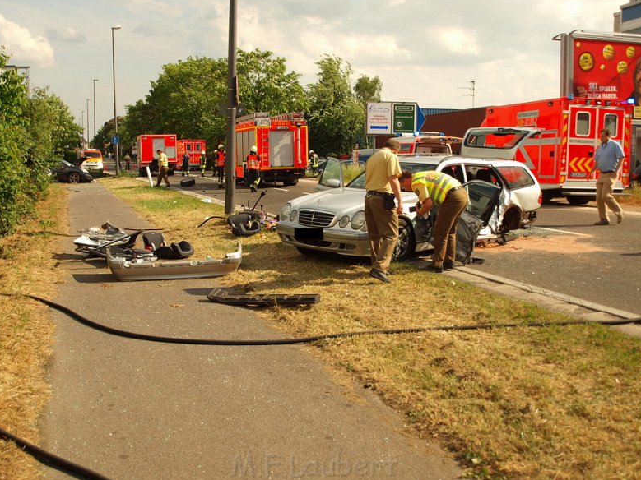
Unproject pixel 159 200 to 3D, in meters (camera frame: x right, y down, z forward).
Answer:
(-4.85, -1.18, 21.32)

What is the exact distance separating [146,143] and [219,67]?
20956 millimetres

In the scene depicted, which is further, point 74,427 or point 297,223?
point 297,223

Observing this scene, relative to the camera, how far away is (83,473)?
11.8 feet

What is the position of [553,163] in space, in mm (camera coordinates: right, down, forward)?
(6224, -2035, 19038)

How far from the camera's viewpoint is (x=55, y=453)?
3.87 meters

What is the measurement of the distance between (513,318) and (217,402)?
299 cm

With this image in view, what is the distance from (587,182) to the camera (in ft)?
63.0

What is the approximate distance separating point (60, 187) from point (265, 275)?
25.2 metres

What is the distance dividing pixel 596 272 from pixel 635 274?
45 centimetres

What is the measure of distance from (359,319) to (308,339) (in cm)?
76

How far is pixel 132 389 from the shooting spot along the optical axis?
4872 mm

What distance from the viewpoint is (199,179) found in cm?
3913

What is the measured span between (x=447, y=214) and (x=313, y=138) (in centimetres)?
4318

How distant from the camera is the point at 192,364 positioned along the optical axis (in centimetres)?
540

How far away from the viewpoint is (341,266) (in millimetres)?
9245

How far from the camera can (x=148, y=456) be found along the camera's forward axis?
385 cm

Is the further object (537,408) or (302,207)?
(302,207)

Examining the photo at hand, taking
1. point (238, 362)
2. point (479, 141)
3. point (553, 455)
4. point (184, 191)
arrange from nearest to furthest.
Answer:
1. point (553, 455)
2. point (238, 362)
3. point (479, 141)
4. point (184, 191)

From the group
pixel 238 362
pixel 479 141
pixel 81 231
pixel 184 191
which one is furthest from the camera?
pixel 184 191

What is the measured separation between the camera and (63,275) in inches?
358

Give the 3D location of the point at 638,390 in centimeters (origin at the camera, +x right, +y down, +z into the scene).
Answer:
(201, 95, 450)

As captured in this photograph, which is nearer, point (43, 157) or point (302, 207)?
point (302, 207)
